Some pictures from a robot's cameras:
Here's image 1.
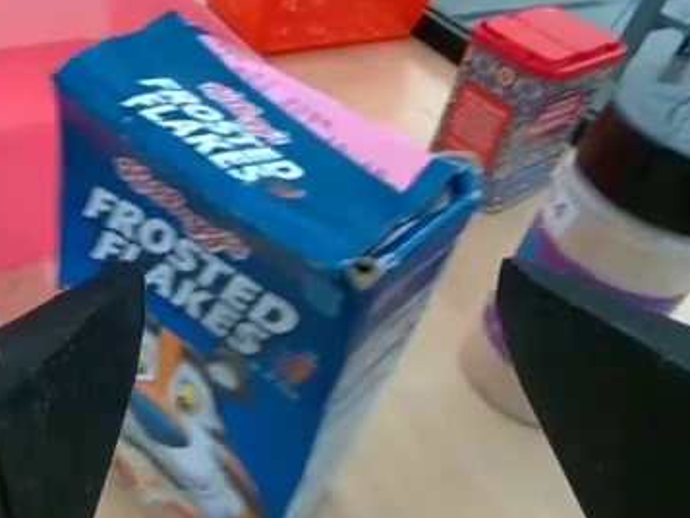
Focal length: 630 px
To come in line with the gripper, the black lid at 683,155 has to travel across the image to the left.
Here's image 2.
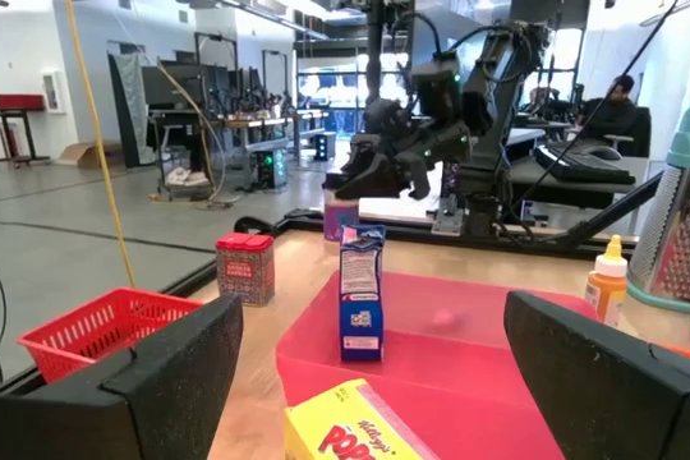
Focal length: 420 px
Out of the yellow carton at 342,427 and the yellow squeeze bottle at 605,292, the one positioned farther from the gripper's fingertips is the yellow squeeze bottle.
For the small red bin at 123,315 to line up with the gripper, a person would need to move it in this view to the right.
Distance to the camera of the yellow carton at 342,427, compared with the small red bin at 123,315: closer.
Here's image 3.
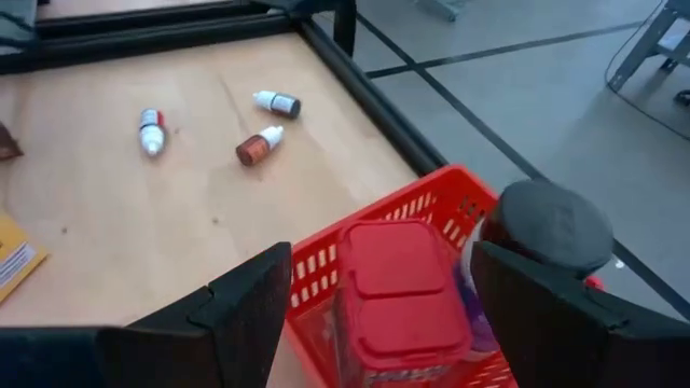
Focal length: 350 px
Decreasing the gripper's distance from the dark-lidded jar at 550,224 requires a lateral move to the right.
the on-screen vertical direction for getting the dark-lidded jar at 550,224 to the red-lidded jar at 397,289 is down
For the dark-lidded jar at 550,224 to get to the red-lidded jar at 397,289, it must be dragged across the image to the left.
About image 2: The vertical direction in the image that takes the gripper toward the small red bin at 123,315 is down.
